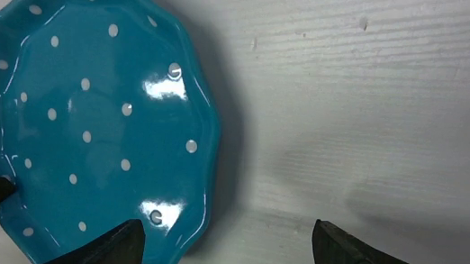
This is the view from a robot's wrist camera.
Query: lateral offset of the blue plate seen at (96, 116) from the gripper fingers (cm)? Answer in JSON. Positive means right.
Result: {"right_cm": -8.2}
Query: How far away along the pointing direction is the blue plate seen at (96, 116) from the gripper fingertips (cm)? Answer in JSON.
Result: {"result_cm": 9.3}
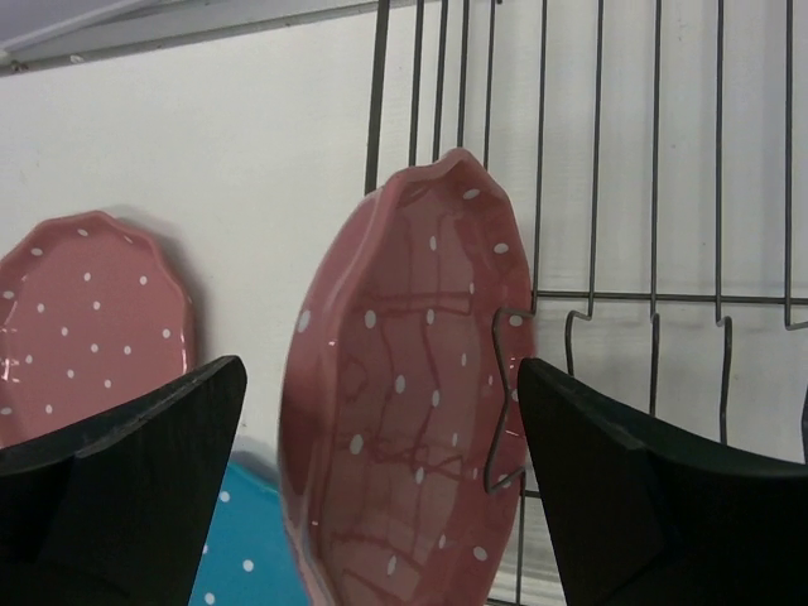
Query: lateral offset of the dish rack seen at (658, 182) from the gripper fingers (cm)? Answer in JSON. Count right as positive.
Result: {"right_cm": 14.9}
Query: How far away along the pointing direction is the pink plate seen at (96, 333) from the gripper fingertips (cm)? Answer in JSON.
Result: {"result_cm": 13.6}
